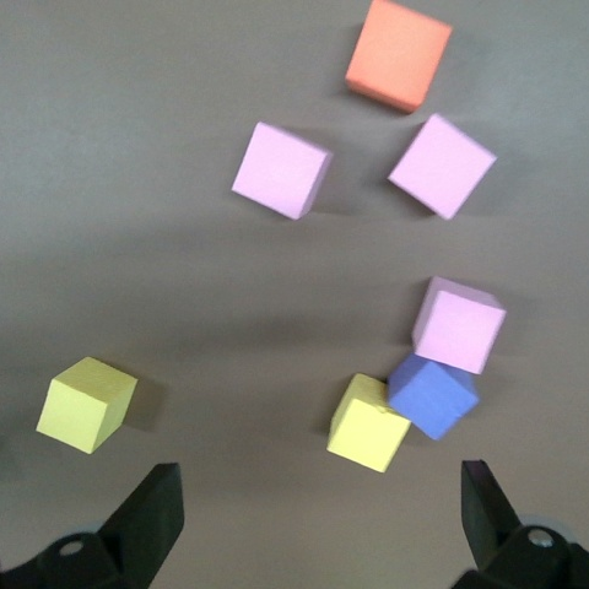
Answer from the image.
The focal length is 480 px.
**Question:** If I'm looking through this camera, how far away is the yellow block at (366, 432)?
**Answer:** ~44.6 cm

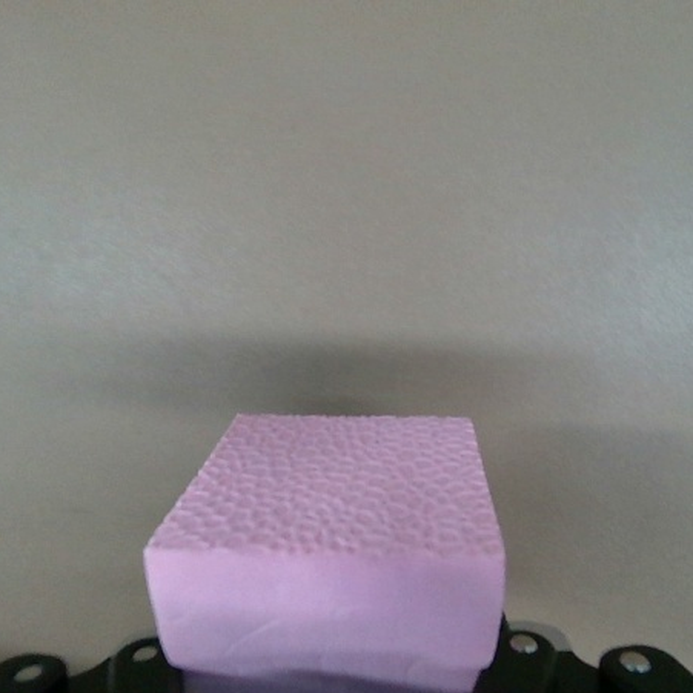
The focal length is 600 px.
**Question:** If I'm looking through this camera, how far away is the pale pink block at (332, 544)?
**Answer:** ~9.7 cm

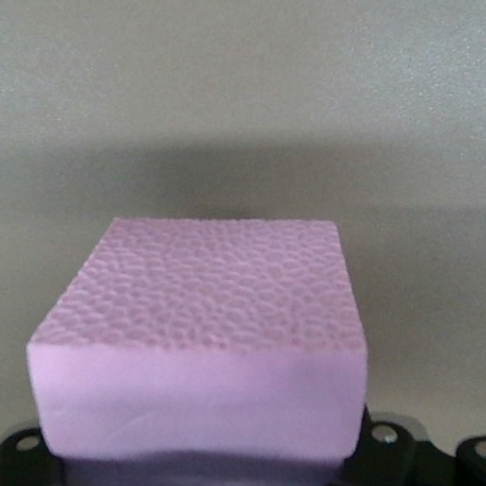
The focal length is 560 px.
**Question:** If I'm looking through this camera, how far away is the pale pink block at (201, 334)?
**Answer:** ~9.9 cm

